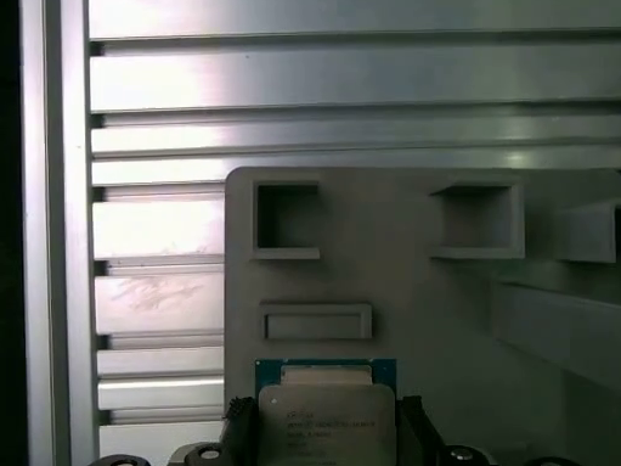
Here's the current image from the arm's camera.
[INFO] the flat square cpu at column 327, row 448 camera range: 15 centimeters.
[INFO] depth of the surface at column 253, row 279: 25 centimeters.
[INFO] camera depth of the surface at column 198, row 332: 26 centimeters.
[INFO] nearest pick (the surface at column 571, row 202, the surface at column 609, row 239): The surface at column 609, row 239.
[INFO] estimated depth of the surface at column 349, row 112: 26 centimeters.
